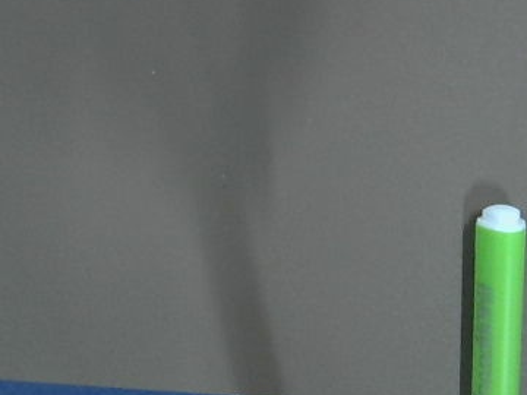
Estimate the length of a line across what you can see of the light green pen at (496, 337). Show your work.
Real size ≈ 1.5 cm
Opposite edges: (472, 336), (519, 338)
Size in the image = sqrt((519 - 472)^2 + (338 - 336)^2) = 47 px
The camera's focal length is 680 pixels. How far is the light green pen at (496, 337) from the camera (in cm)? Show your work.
Distance = focal length * real size / size in the image = 680 * 1.5 / 47 = 21.7 cm
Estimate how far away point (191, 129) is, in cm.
22.9
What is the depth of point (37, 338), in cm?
24.1
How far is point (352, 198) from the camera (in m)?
0.230
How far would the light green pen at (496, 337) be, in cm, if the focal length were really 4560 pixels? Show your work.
Distance = focal length * real size / size in the image = 4560 * 1.5 / 47 = 145.5 cm
